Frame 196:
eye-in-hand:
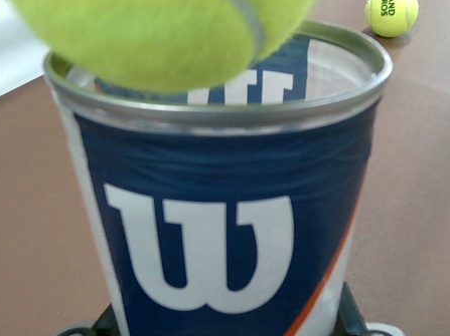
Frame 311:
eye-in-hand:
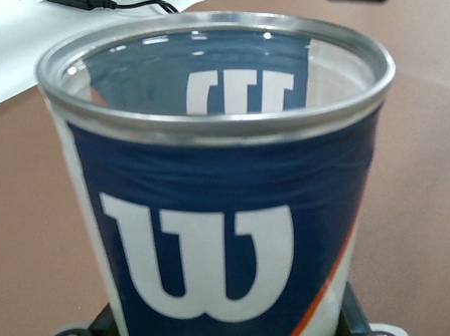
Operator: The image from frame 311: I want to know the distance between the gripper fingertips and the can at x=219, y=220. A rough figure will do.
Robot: 4 inches.
